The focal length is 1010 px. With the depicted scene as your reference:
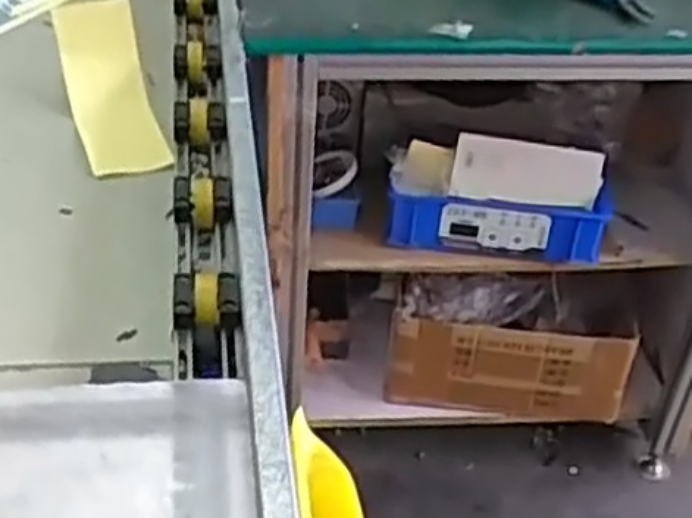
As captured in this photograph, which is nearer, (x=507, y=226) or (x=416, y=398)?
(x=507, y=226)

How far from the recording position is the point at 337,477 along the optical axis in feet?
2.40

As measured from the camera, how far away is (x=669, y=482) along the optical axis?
5.318 feet

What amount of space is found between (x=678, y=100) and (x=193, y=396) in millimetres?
1064

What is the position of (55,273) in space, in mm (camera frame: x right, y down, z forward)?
(-256, 13, 878)

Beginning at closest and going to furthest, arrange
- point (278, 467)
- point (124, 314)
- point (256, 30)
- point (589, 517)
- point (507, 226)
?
point (278, 467) → point (124, 314) → point (256, 30) → point (507, 226) → point (589, 517)

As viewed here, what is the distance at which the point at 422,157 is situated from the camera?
1.36m

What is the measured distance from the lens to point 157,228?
36.68 inches

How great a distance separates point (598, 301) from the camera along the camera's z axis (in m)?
1.49

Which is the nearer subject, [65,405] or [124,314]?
[65,405]

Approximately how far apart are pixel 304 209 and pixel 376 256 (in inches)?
5.63

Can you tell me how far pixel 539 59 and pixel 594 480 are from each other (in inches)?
29.08

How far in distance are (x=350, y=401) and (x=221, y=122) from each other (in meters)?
0.67

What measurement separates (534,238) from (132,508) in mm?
911

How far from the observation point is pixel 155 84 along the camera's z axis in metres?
1.15

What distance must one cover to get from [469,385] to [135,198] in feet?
2.35

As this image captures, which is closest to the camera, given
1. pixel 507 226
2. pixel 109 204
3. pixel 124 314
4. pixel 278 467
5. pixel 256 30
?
pixel 278 467

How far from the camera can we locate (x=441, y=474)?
5.125 feet

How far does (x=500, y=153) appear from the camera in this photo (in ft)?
4.48

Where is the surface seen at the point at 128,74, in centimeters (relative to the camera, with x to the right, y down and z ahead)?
(-23.7, -20.0, 110.9)

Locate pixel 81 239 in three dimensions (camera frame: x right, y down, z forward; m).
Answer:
(-0.242, -0.017, 0.914)

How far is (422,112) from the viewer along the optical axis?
1510 millimetres

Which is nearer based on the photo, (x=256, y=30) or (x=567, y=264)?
(x=256, y=30)
